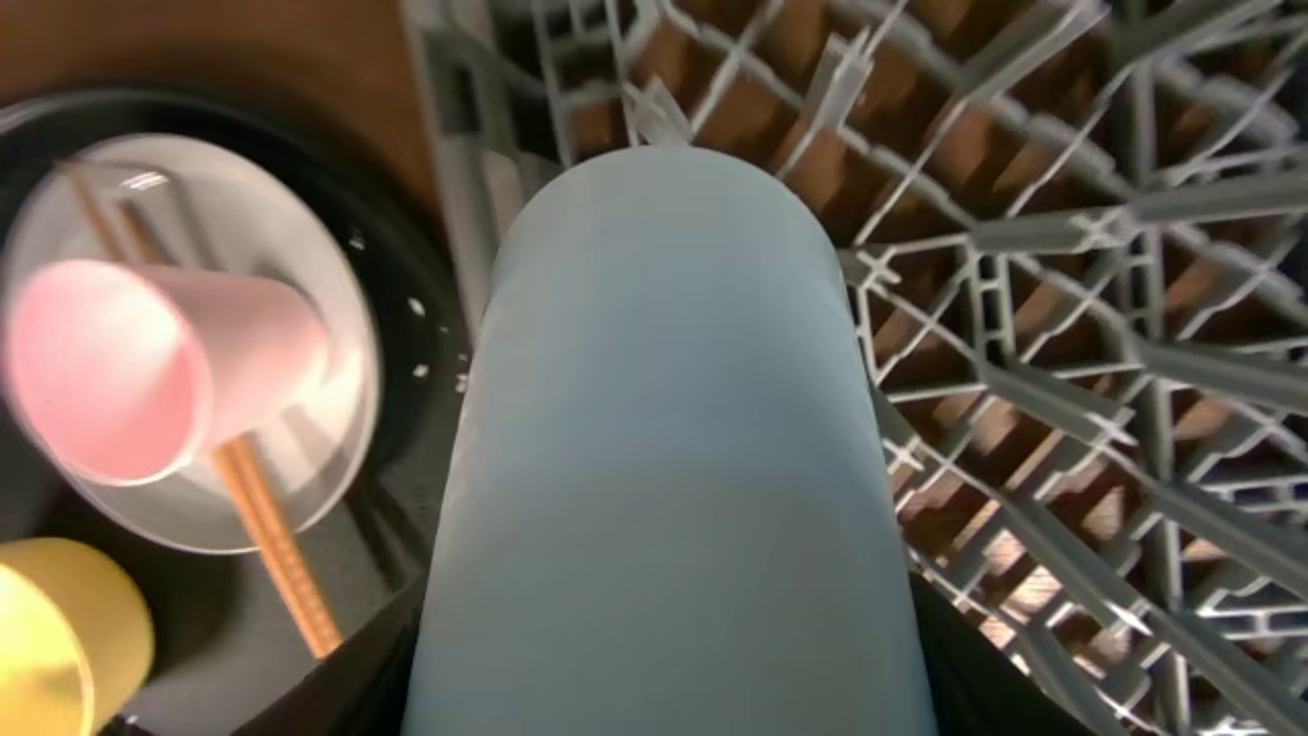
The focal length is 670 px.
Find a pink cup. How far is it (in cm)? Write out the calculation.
Location: (160, 354)
Edges: (156, 476), (172, 268)
Apparent span = √((172 - 156)² + (476 - 268)²) = 209 px
True span ≈ 7.2 cm
Depth = focal length · true span / apparent span = 670 · 7.2 / 209 = 23.1 cm
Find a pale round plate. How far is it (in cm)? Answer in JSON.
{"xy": [266, 236], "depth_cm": 29.4}
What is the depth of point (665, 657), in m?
0.06
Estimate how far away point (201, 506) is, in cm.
32.1
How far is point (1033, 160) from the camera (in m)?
0.24
